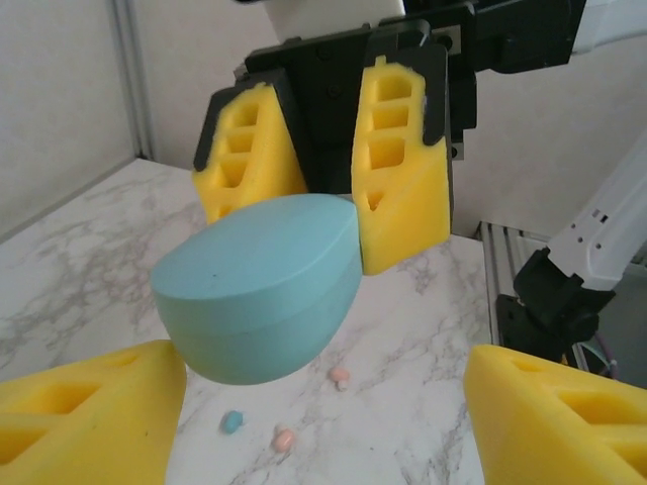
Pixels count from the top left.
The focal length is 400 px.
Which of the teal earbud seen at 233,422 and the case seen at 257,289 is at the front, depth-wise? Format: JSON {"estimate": "case"}
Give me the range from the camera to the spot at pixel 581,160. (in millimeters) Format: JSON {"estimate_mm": 665}
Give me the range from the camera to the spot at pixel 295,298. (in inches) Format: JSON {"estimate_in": 3.0}
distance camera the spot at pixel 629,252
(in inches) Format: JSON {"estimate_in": 15.1}
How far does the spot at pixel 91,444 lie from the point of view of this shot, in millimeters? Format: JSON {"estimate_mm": 62}
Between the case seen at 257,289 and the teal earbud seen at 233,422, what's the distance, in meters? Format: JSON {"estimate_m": 0.369}
